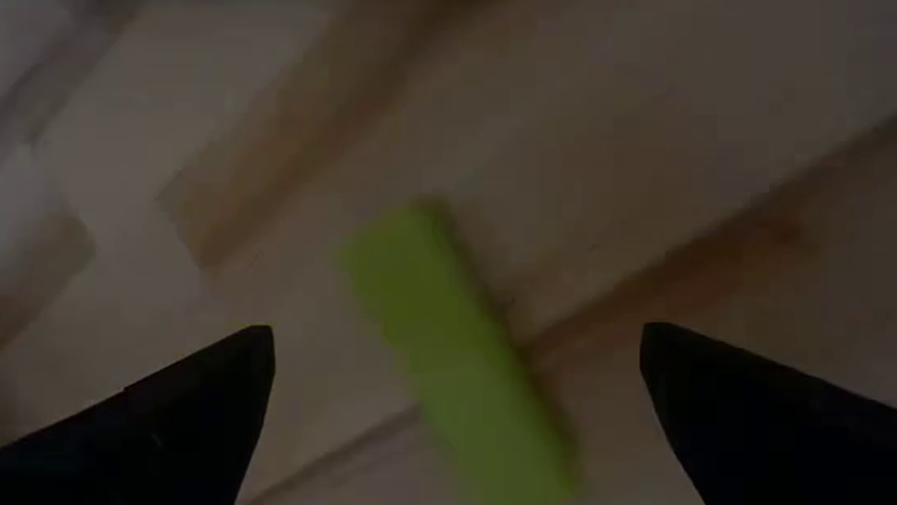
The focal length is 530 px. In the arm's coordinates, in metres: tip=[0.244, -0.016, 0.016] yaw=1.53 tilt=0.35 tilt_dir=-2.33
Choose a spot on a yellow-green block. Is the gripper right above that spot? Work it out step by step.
Yellow-green block: at (454, 363)
Where the gripper would land: (470, 327)
Error right in the picture ~ -0.004 m
Error up in the picture ~ -0.009 m
Picture right, in the arm's axes = (cos(yaw), sin(yaw)) = (cos(1.53), sin(1.53)) = (0.041, 0.999)
Picture up, in the arm's axes = (-sin(yaw), cos(yaw)) = (-0.999, 0.041)
Move = error right * picture right + error up * picture up = -0.004 * (0.041, 0.999) + (-0.009) * (-0.999, 0.041) = (0.009, -0.004) m
New position = tip + move = (0.244, -0.016) + (0.009, -0.004) = (0.253, -0.020) m
Length of the move = sqrt(0.009**2 + (-0.004)**2) = 0.010 m
Lined up (within 0.02 m)? 0.010 < 0.02, so yes
